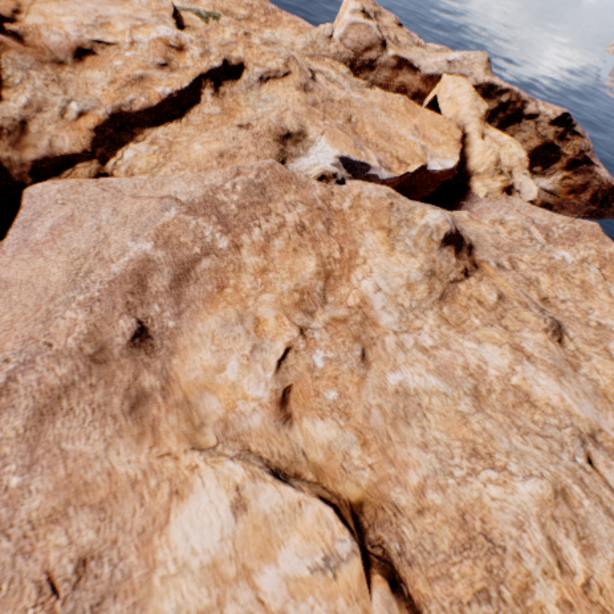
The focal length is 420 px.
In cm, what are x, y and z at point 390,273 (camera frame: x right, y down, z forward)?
(477, -197, 2440)

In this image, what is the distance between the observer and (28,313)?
16730mm

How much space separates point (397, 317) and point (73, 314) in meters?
15.5

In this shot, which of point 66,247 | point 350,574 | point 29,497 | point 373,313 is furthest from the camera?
point 373,313

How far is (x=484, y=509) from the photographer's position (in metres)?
15.7

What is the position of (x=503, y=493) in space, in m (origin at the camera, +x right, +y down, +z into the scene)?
(7.12, 6.74, 16.16)

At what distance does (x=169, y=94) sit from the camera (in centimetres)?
2911

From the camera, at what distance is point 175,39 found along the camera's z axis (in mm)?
32237

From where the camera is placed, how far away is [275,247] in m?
21.8

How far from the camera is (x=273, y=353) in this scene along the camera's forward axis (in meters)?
18.7

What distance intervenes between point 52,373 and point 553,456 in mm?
19874

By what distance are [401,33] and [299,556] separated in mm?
74283

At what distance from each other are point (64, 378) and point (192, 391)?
4.40m

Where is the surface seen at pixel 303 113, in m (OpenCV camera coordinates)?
(-0.32, -14.34, 30.35)

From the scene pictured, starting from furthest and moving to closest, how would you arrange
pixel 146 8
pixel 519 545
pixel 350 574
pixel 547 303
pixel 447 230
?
pixel 146 8 > pixel 547 303 > pixel 447 230 > pixel 519 545 > pixel 350 574

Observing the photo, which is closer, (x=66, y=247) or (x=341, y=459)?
(x=341, y=459)

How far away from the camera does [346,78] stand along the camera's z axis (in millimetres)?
46145

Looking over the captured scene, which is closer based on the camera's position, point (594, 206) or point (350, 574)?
point (350, 574)

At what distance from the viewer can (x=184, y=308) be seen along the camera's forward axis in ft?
58.5

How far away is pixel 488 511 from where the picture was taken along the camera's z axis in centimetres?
1564

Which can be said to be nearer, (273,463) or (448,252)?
(273,463)

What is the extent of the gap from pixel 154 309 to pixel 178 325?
1.15 m

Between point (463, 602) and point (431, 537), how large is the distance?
1.94 meters
